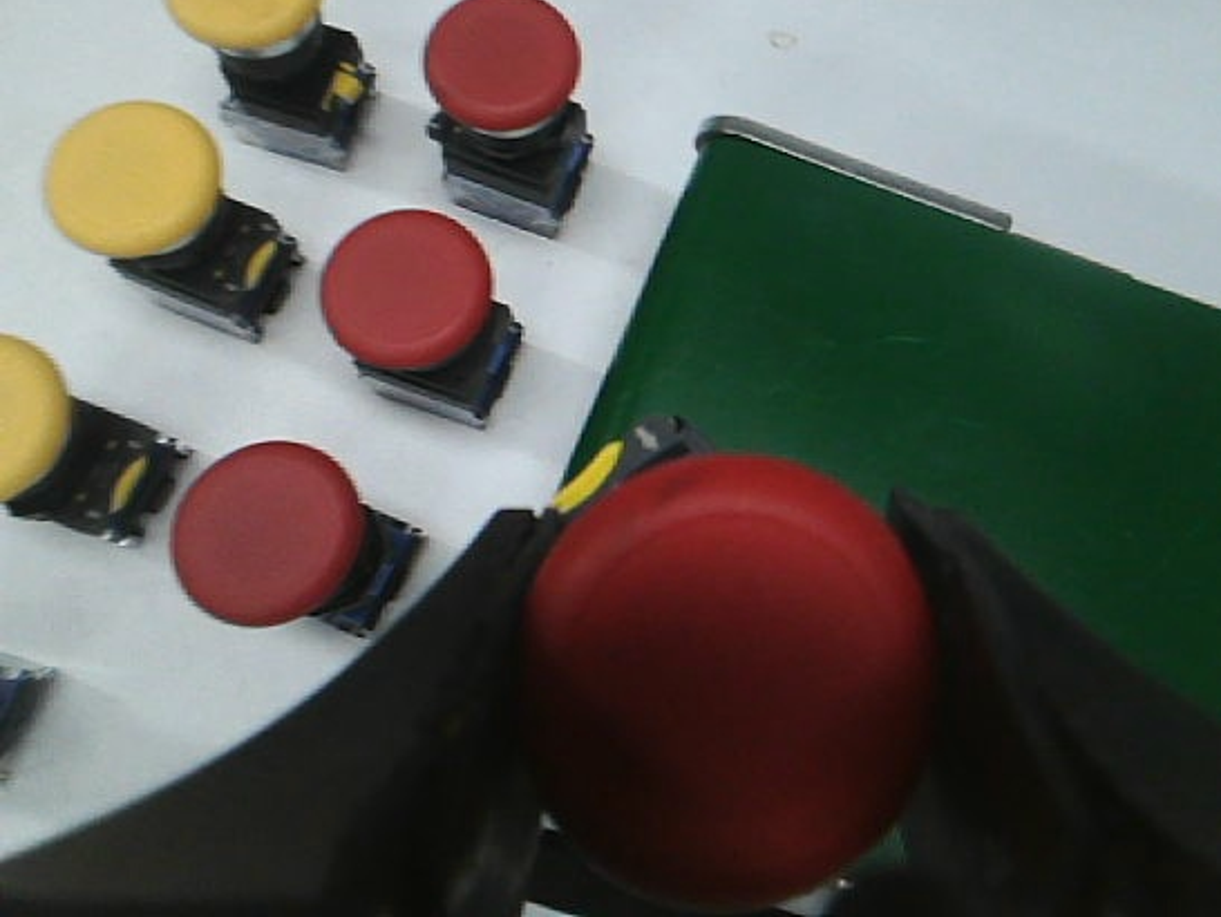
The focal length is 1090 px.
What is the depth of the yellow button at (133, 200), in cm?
26.0
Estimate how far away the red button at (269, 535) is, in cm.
22.8
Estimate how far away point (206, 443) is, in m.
0.30
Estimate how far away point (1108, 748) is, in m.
0.07
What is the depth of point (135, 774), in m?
0.28
